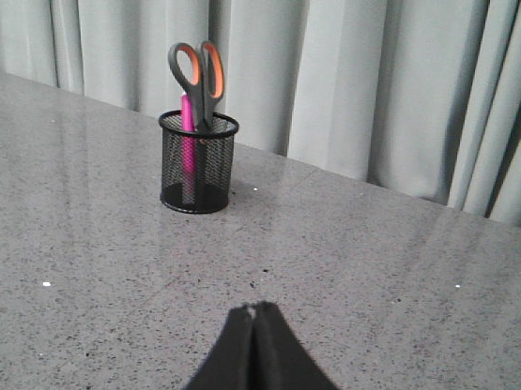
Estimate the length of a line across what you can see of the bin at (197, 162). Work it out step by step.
Physical size ≈ 7.7 cm
Edge pixels: (162, 161), (231, 164)
Apparent size = √((231 − 162)² + (164 − 161)²) = 69 px
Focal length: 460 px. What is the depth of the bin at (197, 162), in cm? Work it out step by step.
Depth = focal length × physical size / apparent size = 460 × 7.7 / 69 = 51.3 cm
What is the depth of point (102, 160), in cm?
62.1
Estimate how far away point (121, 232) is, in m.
0.468
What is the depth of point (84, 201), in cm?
51.7
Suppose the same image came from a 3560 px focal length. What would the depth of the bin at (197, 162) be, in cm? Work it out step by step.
Depth = focal length × physical size / apparent size = 3560 × 7.7 / 69 = 397.3 cm
